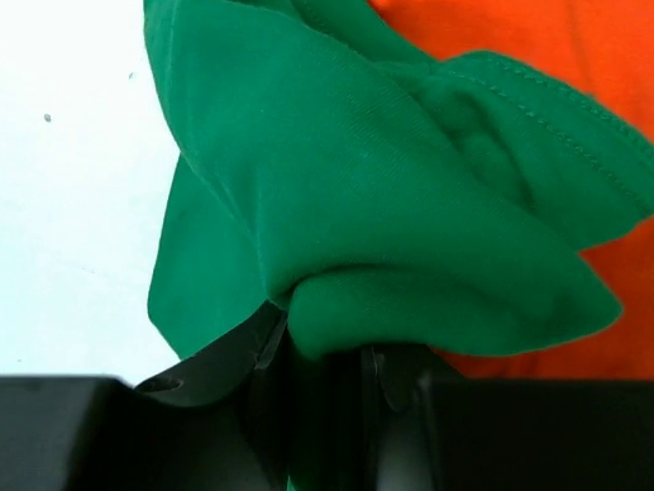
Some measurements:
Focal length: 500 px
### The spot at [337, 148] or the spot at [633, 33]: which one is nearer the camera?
spot at [337, 148]

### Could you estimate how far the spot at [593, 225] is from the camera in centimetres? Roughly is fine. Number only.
19

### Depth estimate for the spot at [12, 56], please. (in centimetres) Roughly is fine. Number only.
35

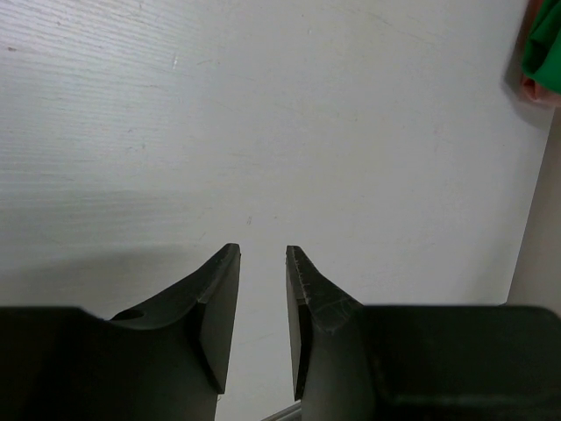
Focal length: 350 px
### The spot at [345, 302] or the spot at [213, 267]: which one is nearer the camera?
spot at [345, 302]

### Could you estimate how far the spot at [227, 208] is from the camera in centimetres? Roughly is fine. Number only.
25

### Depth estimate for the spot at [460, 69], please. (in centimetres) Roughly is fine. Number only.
40

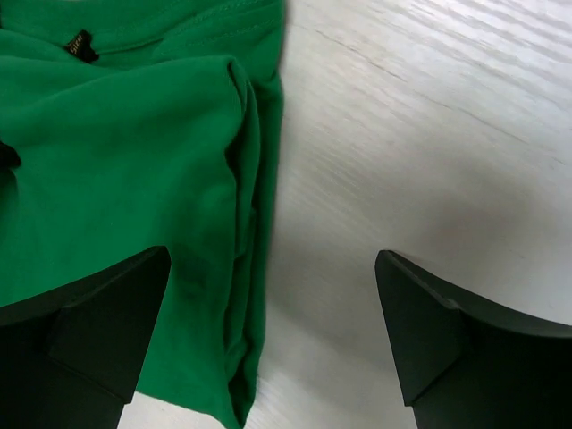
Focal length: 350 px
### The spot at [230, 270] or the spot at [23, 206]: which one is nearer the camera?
spot at [230, 270]

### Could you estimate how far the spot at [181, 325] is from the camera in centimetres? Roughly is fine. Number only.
17

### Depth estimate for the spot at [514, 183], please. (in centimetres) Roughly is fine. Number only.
12

